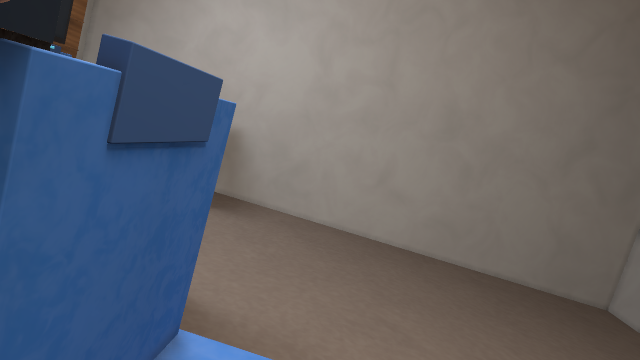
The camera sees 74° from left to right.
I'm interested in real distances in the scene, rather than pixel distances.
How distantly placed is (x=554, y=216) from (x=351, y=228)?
1889mm

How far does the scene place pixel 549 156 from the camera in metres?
3.894

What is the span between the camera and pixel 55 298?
1.321 feet

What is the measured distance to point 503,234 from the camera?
4.005 m

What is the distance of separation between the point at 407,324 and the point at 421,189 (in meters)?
1.891

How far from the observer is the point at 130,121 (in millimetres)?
432

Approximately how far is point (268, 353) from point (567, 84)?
358.8 cm

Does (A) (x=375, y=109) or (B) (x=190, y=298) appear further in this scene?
(A) (x=375, y=109)

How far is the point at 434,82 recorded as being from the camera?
3.932 m

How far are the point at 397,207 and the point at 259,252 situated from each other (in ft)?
5.597

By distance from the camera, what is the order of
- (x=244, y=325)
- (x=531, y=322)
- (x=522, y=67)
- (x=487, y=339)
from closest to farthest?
1. (x=244, y=325)
2. (x=487, y=339)
3. (x=531, y=322)
4. (x=522, y=67)

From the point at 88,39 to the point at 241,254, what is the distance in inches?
118.77

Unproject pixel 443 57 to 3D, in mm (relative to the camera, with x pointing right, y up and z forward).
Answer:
(1137, 1128, 3902)

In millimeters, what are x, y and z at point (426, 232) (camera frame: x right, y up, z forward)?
(1024, -505, 4076)

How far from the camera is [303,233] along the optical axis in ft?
11.939

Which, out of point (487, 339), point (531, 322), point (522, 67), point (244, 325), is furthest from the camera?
point (522, 67)

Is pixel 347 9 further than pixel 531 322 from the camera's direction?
Yes

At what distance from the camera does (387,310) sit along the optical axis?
2.475 m

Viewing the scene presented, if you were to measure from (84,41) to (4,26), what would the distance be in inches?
123.63

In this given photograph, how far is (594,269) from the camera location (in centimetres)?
395.2

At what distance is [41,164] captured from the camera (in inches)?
13.14

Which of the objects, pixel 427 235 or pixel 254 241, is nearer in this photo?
pixel 254 241

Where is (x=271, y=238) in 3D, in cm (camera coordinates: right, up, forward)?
(-37.0, -44.6, 323.3)
